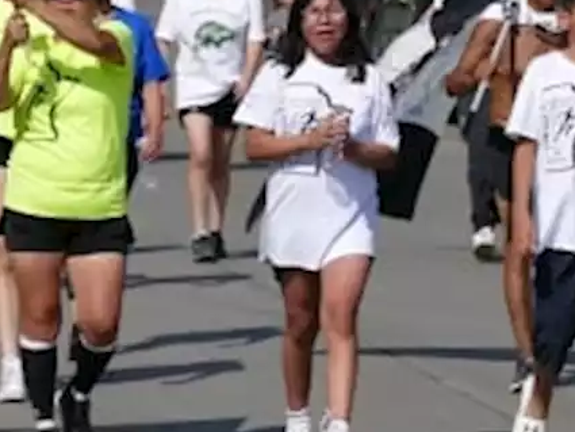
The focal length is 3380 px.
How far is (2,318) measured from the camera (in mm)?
13176

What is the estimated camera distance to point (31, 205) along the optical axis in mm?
11017

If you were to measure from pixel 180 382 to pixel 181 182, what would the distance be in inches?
381

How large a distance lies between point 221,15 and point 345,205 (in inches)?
288

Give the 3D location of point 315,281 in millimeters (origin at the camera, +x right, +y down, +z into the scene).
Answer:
(94, 214, 11142)

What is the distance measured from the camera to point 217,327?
15512mm

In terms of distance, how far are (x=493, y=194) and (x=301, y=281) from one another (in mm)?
5160

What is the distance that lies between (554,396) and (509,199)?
2.88ft

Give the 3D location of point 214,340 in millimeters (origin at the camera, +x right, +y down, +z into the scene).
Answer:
(-323, 551, 15012)

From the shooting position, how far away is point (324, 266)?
11.1 metres

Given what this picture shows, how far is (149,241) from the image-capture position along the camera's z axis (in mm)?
19367

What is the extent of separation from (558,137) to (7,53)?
5.91 ft

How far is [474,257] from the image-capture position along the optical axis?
1858cm

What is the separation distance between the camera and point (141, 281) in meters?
17.4

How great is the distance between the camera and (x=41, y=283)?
11.0 metres

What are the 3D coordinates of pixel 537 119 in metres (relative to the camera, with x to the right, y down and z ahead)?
(0.81, -0.31, 10.98)

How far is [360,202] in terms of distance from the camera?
11.1 meters

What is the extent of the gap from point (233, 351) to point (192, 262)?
11.9ft
